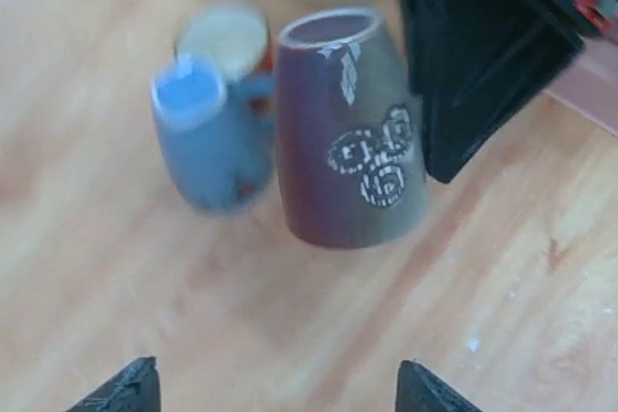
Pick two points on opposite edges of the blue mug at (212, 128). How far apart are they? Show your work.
Real span ~ 9.2 cm
Opposite edges: (212, 63), (212, 212)
Span in the image = 212 - 63 = 149 px
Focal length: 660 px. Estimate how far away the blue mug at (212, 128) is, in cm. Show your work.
Distance = focal length * real span / span in the image = 660 * 9.2 / 149 = 40.8 cm
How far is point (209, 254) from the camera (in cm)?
45.2
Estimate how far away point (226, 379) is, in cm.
41.5
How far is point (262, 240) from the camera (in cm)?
44.6
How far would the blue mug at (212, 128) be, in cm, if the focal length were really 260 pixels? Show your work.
Distance = focal length * real span / span in the image = 260 * 9.2 / 149 = 16.1 cm
